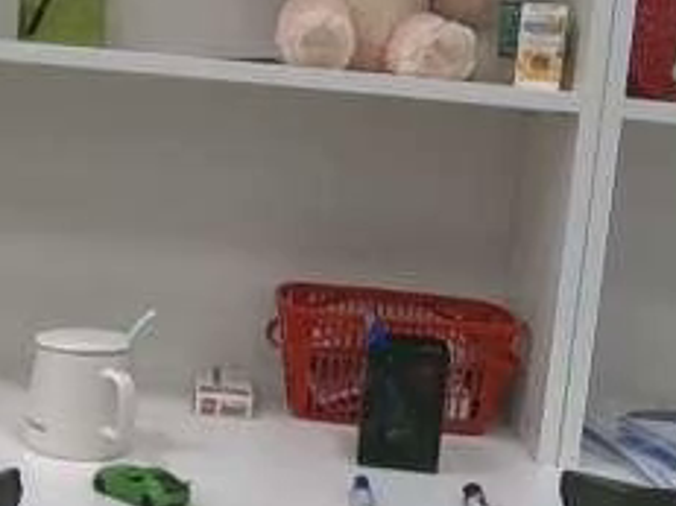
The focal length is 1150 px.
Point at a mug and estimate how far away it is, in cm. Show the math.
Location: (80, 413)
Endpoints: (74, 456), (87, 328)
Apparent span = √((87 − 74)² + (456 − 328)²) = 129 px
True span ≈ 10.3 cm
Distance from the camera = focal length × true span ÷ apparent span = 1150 × 10.3 ÷ 129 = 91.8 cm
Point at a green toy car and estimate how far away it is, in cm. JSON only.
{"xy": [144, 486], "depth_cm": 82.6}
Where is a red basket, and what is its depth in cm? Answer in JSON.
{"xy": [320, 323], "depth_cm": 107.4}
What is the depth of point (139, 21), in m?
1.230
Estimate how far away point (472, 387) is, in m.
1.091
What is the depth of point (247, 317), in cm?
126.0
